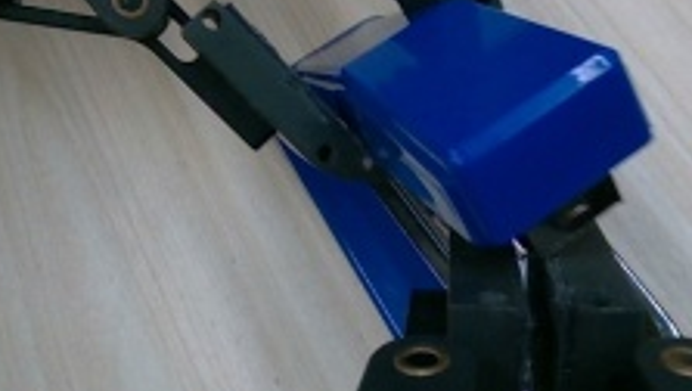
How far does the point at (451, 23) lie from the point of view of this shot, in metres? Answer in JSON. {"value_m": 0.097}
How far are the point at (377, 51) and the point at (479, 94) from each other, in metres? Answer in JSON. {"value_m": 0.036}
So how far away from us is the point at (321, 88) in this picture, in metres? Answer in JSON. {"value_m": 0.125}
Find the depth of the point at (377, 51). [metres] Answer in JSON. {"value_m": 0.113}
